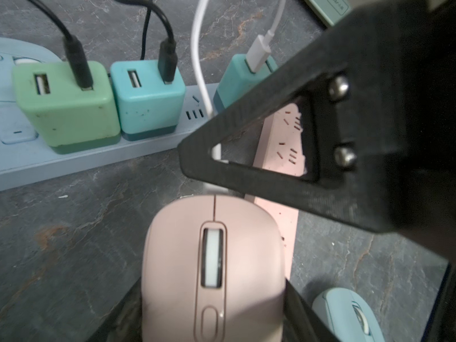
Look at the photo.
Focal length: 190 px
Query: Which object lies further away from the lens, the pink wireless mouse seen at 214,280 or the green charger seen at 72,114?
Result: the green charger
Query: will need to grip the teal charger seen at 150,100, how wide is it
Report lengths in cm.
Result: 4.0 cm
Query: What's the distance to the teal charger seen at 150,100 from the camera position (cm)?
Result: 11.1 cm
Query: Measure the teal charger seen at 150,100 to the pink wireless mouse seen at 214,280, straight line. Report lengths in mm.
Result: 93 mm
